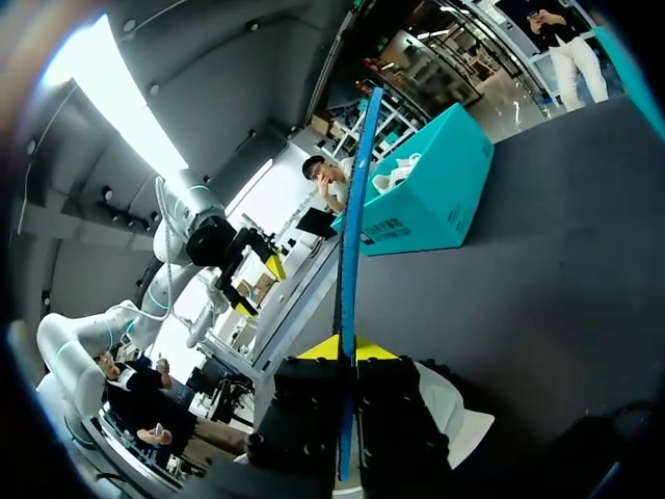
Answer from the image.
The surface at (253, 100) lies at roughly 3.1 metres from the camera.
Between the surface at (239, 166) and the surface at (384, 104), the one that comes first in depth is the surface at (384, 104).
In this image, the depth of the surface at (291, 107) is roughly 3.9 metres.
